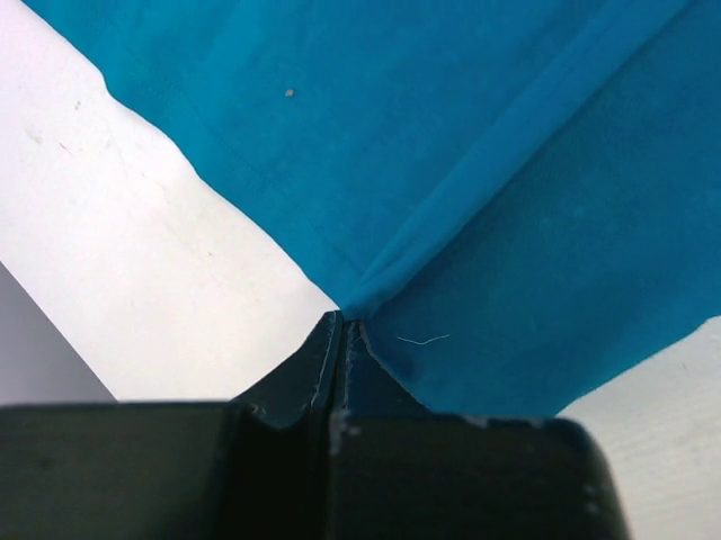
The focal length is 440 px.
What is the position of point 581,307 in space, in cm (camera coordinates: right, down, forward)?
(7.7, 1.1, 15.2)

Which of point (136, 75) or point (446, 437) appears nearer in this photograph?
point (446, 437)

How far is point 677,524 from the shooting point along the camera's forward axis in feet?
0.564

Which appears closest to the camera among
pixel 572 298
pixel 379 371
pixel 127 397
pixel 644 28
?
pixel 379 371

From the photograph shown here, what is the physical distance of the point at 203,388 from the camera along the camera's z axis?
0.250 meters

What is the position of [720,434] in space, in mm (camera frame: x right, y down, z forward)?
(128, 57, 155)

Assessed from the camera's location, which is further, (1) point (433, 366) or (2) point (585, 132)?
(1) point (433, 366)

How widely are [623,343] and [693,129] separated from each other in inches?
2.77

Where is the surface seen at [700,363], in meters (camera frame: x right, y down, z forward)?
(0.117, 0.031, 0.150)

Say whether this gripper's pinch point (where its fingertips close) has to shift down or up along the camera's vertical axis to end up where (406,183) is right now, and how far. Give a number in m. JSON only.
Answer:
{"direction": "up", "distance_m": 0.051}

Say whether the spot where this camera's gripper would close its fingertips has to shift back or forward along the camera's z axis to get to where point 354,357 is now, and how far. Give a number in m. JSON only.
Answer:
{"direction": "back", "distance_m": 0.046}

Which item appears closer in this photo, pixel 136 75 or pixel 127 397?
pixel 136 75

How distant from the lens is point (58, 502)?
2.9 cm

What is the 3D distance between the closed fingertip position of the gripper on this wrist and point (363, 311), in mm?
35

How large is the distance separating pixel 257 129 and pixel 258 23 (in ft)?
0.129

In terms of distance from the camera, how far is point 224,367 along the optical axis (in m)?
0.238

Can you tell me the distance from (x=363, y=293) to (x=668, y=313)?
10.7 cm

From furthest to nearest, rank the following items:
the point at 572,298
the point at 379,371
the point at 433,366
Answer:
the point at 433,366, the point at 572,298, the point at 379,371

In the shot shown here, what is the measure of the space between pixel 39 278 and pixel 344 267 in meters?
0.214

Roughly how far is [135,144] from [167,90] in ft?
0.112

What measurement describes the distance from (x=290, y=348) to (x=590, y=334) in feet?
0.431

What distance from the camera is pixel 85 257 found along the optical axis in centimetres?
25.2

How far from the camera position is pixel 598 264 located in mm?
146

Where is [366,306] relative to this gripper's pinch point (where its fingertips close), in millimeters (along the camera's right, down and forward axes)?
(8, -4, 33)

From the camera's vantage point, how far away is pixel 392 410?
7.4 cm

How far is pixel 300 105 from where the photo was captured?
172 millimetres

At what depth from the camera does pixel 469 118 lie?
0.149 meters
